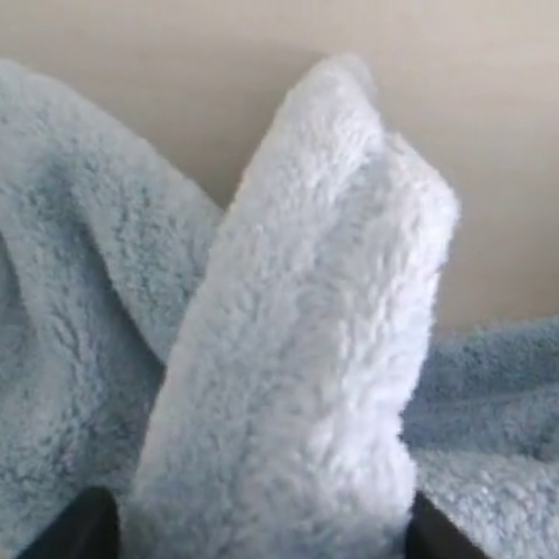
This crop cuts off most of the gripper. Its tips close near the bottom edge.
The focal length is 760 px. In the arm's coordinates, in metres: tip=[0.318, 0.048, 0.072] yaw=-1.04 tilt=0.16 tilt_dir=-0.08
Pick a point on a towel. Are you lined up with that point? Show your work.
Towel: at (292, 343)
Spot straight below the gripper: (255, 545)
Error right in the image ≈ 0.003 m
Error up in the image ≈ 0.035 m
Image right, in the arm's axes = (cos(yaw), sin(yaw)) = (cos(-1.04), sin(-1.04)) = (0.506, -0.862)
Image up, in the arm's axes = (-sin(yaw), cos(yaw)) = (0.862, 0.506)
Move = error right × image right + error up × image up = 0.003 × (0.506, -0.862) + 0.035 × (0.862, 0.506) = (0.032, 0.015) m
Goal = tip + move = (0.318, 0.048) + (0.032, 0.015) = (0.350, 0.063) m
Distance to move = √(0.032² + 0.015²) = 0.035 m
Lined up (within 0.02 m)? 0.035 ≥ 0.02, so no
